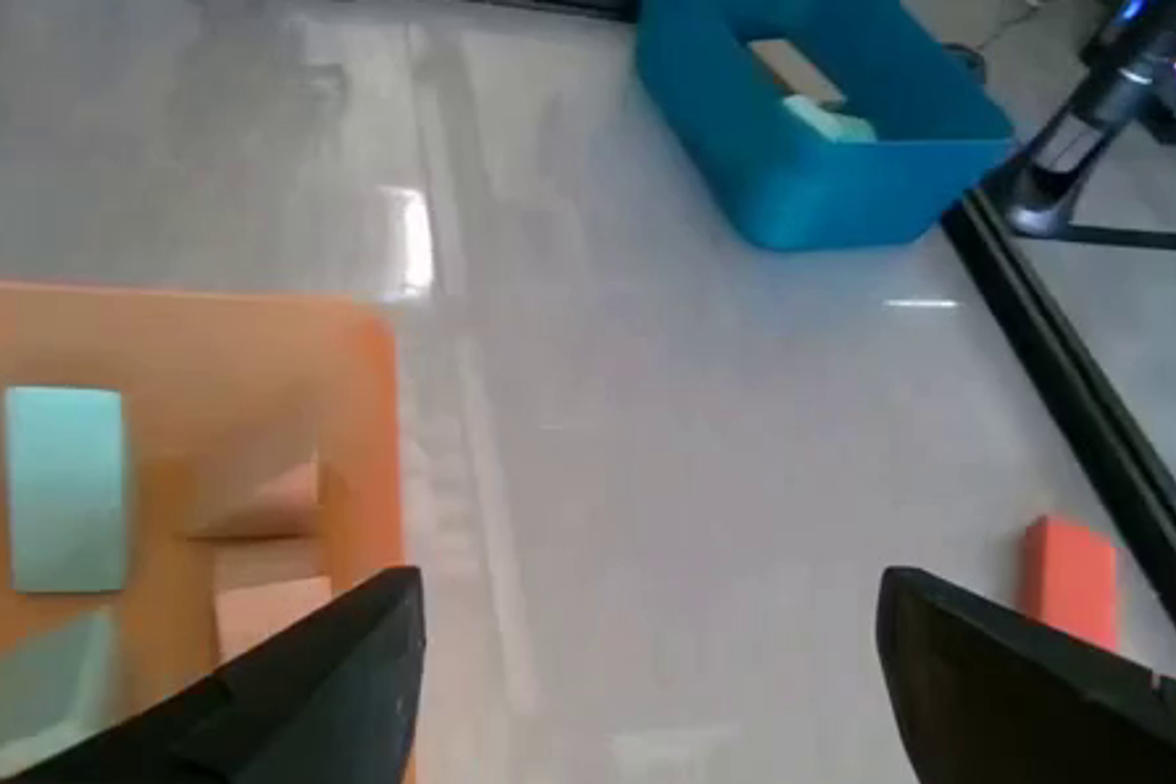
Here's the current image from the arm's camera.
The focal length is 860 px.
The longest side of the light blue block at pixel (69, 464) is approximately 5.7 cm.
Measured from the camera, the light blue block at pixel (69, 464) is 23.8 cm away.
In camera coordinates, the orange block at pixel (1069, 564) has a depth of 32.0 cm.
